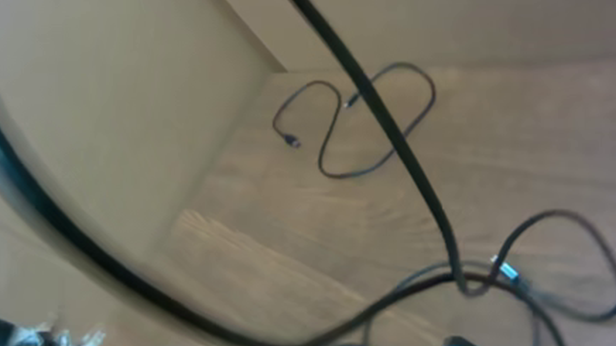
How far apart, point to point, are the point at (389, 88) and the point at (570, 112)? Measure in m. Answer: approximately 0.292 metres
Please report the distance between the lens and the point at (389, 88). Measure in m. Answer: approximately 0.797 metres
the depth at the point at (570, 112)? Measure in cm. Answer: approximately 56.9 centimetres
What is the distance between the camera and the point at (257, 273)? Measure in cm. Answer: approximately 73.1 centimetres
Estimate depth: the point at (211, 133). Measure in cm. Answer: approximately 101.6 centimetres
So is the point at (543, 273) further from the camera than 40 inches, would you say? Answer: no
